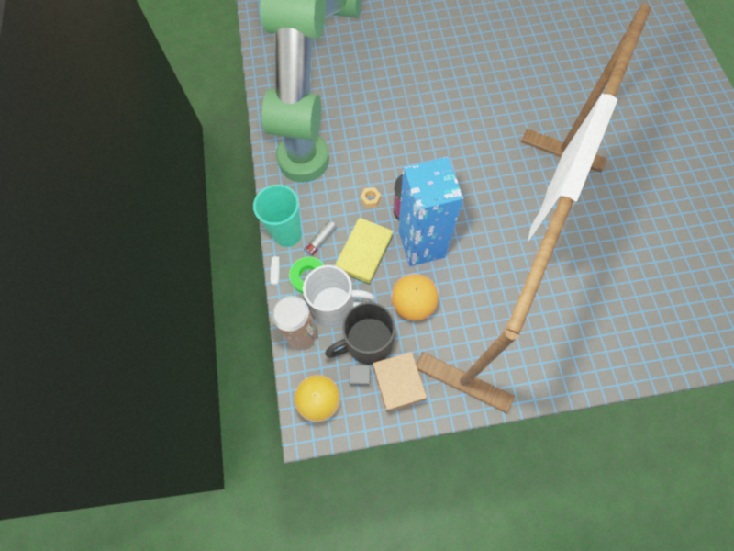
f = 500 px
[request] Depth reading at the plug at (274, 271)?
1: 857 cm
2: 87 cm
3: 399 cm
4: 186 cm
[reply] 2
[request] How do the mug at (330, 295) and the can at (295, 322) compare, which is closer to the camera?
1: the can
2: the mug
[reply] 1
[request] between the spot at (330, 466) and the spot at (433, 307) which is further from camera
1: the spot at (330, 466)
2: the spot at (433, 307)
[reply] 1
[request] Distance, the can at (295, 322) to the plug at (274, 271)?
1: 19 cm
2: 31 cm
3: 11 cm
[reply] 1
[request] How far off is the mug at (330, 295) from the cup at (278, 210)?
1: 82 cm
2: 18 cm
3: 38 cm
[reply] 2
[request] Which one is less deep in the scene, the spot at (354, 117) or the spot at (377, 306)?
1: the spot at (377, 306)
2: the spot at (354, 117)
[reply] 1
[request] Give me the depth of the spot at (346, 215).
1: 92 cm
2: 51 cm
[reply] 1
